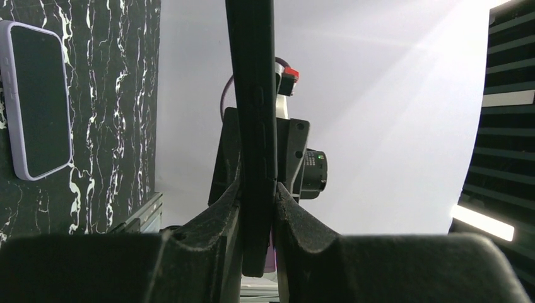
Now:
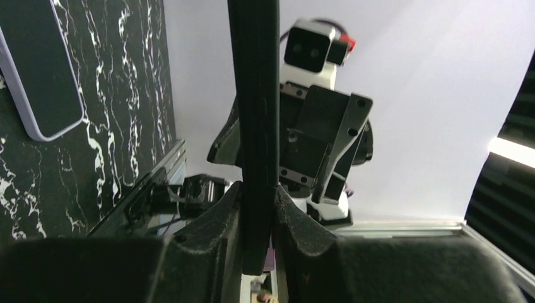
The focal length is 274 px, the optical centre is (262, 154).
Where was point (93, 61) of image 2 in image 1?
[88, 112]
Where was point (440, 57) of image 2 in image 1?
[401, 130]
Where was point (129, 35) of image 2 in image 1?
[123, 92]
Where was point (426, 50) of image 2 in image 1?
[390, 123]
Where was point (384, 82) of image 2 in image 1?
[354, 148]
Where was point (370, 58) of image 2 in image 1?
[341, 127]
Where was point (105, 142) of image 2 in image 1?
[85, 187]
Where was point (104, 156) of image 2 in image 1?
[81, 202]
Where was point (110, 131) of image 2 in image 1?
[91, 177]
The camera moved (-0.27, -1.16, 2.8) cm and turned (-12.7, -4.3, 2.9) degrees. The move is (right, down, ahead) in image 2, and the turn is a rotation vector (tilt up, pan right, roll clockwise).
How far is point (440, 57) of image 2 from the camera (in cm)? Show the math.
In image 1: (401, 130)
Lens distortion: small
With the camera's turn undone = (401, 130) rotated by (12.7, 4.3, -2.9) degrees = (433, 56)
Shift in x = 433 - 440 = -7 px, too small to triangulate
Estimated depth ≈ 72.0 cm
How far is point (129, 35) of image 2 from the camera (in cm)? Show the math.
In image 1: (123, 92)
Lens distortion: small
With the camera's turn undone = (123, 92) rotated by (12.7, 4.3, -2.9) degrees = (134, 34)
Shift in x = 134 - 129 = 5 px, too small to triangulate
Estimated depth ≈ 46.5 cm
